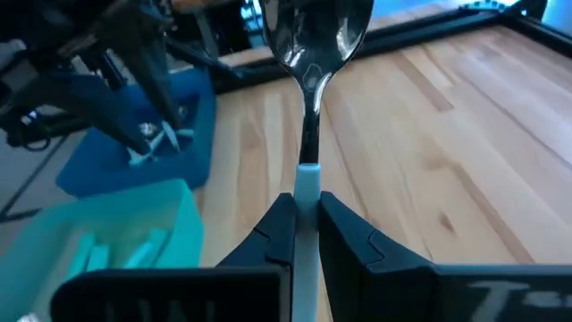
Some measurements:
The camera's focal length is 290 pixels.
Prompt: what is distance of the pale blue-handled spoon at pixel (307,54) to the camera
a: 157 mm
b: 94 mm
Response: b

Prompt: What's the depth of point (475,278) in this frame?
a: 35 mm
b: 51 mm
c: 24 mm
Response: a

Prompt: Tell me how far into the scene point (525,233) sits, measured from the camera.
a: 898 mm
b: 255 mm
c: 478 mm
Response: b

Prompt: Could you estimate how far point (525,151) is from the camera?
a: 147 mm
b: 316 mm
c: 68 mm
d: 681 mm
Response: b

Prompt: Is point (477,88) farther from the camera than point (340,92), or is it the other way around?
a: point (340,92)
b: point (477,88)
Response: a

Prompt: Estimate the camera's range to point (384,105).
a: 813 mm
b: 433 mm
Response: b

